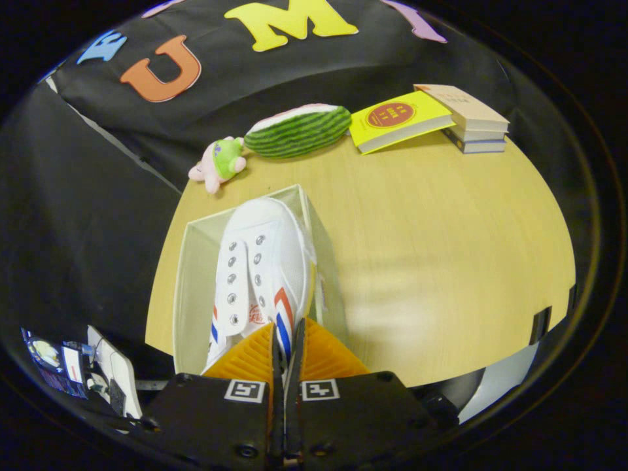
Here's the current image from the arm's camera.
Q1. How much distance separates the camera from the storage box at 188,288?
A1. About 235 mm.

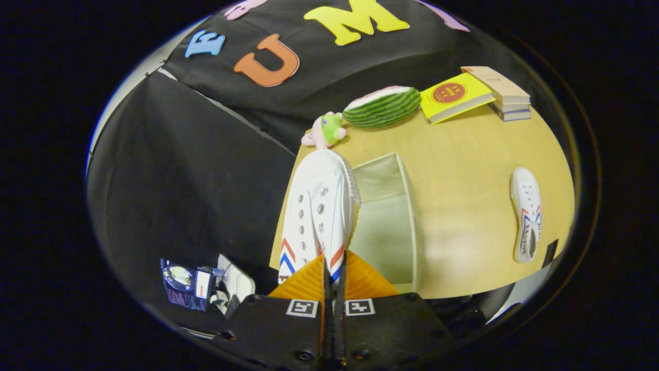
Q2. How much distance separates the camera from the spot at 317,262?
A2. About 117 mm.

